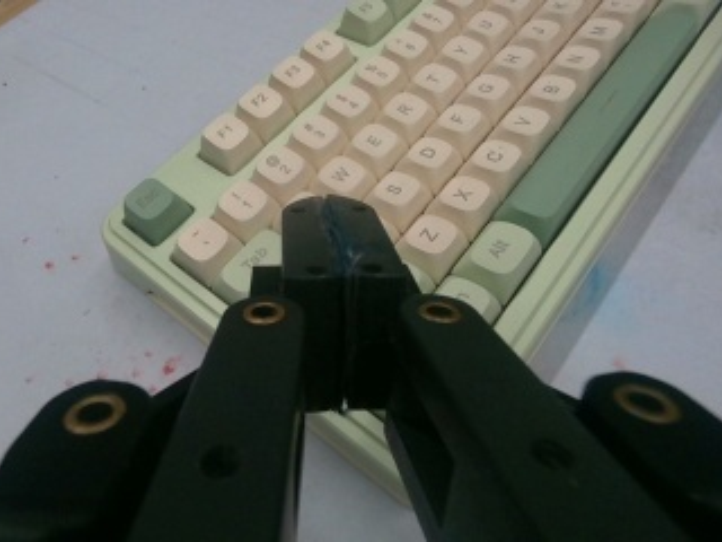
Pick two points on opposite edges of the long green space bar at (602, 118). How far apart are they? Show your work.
Actual size ≈ 1.7 cm
Edge pixels: (583, 104), (624, 135)
Apparent size = √((624 - 583)² + (135 - 104)²) = 51 px
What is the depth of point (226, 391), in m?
0.061
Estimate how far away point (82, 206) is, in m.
0.229
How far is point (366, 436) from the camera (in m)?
0.127
